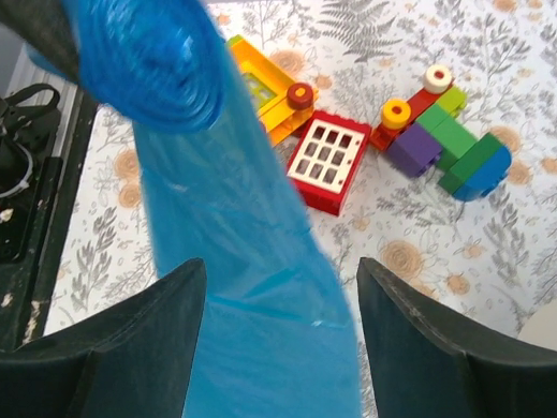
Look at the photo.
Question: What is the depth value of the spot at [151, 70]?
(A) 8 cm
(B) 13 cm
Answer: A

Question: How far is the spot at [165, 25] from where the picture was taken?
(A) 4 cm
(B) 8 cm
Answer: B

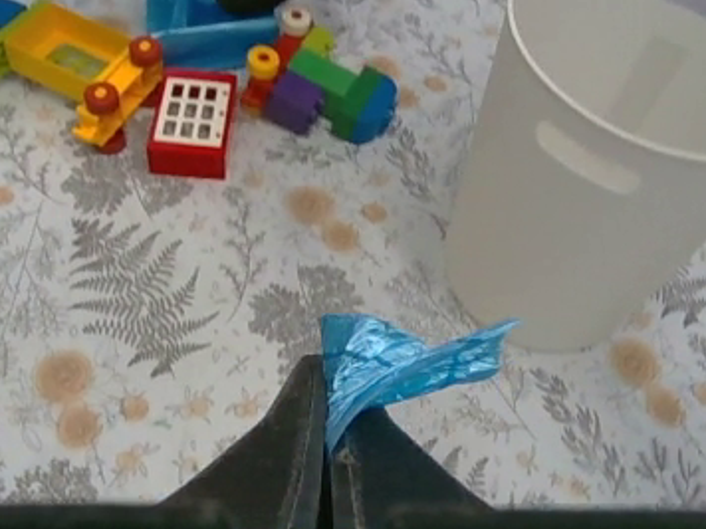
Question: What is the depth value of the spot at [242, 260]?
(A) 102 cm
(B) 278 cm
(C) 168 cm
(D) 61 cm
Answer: D

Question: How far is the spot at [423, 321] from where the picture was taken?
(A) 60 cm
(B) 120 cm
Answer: A

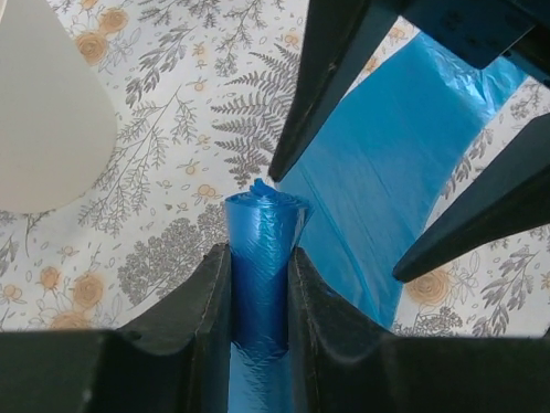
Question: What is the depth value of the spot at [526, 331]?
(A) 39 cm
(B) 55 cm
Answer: A

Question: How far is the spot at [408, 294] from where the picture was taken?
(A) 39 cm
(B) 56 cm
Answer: A

